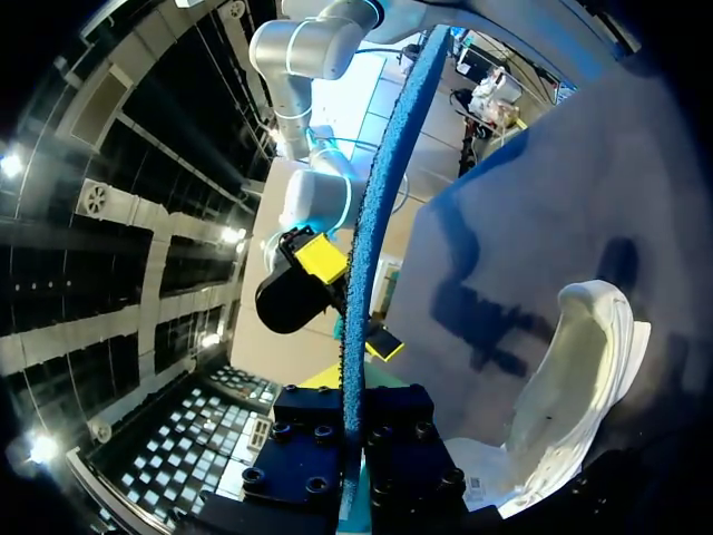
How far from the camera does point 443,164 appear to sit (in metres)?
2.199

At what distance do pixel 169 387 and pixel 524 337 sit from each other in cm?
780.9

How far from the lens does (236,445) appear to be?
14.487 feet

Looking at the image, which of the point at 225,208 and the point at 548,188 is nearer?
the point at 548,188

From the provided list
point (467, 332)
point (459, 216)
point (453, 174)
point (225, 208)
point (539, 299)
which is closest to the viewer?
point (539, 299)

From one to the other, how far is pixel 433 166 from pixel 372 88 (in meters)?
1.069

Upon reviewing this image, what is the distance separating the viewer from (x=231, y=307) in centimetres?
652.9

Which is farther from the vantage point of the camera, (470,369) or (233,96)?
(233,96)

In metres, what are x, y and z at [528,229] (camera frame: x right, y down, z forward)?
(0.283, -0.072, 0.302)

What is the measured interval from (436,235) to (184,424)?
725.5 cm

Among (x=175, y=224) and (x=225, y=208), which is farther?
(x=225, y=208)

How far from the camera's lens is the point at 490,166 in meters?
0.458

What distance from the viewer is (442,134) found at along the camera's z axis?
7.120ft

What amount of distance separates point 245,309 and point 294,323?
2.314m

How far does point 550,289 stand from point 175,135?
530.2 cm

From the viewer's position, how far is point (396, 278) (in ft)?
6.276

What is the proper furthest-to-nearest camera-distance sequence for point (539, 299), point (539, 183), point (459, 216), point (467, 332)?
1. point (459, 216)
2. point (467, 332)
3. point (539, 183)
4. point (539, 299)

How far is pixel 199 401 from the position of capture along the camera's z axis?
5023mm

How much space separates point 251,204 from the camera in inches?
248.78

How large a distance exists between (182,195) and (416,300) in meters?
5.419

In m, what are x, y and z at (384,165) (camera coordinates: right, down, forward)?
(0.008, -0.027, 0.054)

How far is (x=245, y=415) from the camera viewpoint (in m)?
5.257

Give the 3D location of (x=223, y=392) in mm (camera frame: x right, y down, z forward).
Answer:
(-3920, 3583, 5595)
